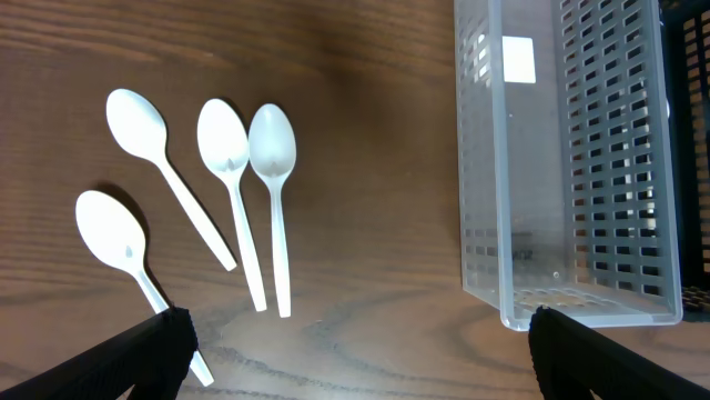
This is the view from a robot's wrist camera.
> Would pushing the spoon located at (109, 228) to the right, as seen from the camera, move it toward the white utensil located at (272, 140)?
yes
> After rotating the image 360 degrees, does the spoon located at (109, 228) appear to the left of the white utensil located at (272, 140)?
yes
